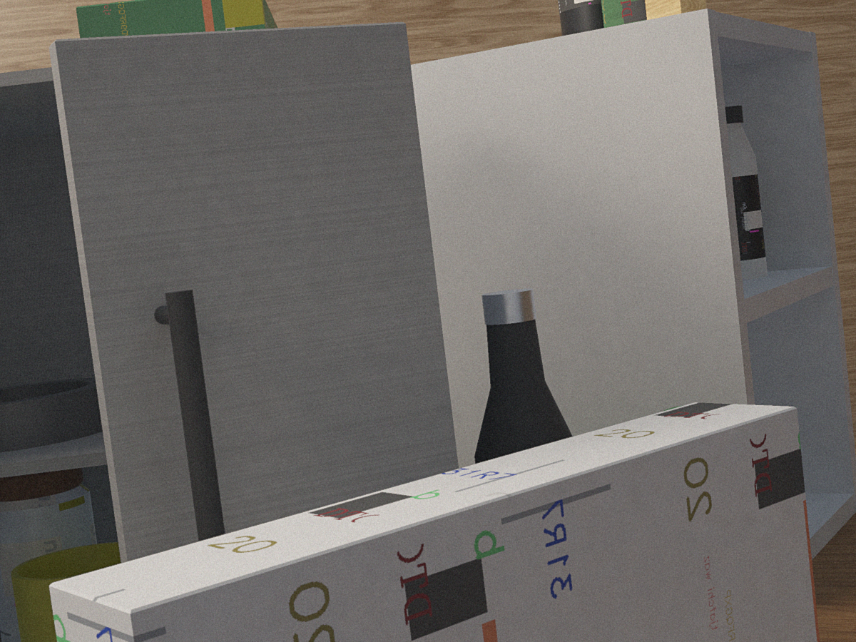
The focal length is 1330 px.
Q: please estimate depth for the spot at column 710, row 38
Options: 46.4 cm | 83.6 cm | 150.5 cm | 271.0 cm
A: 83.6 cm
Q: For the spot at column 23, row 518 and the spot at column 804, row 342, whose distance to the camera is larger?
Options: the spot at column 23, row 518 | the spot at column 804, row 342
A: the spot at column 804, row 342
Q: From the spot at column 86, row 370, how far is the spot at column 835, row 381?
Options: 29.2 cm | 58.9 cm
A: 58.9 cm
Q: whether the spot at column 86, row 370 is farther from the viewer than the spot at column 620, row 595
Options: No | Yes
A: Yes
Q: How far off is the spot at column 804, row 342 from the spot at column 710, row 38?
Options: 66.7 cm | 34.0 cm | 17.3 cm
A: 34.0 cm
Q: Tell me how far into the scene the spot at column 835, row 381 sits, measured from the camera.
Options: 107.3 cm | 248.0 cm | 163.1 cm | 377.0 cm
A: 107.3 cm
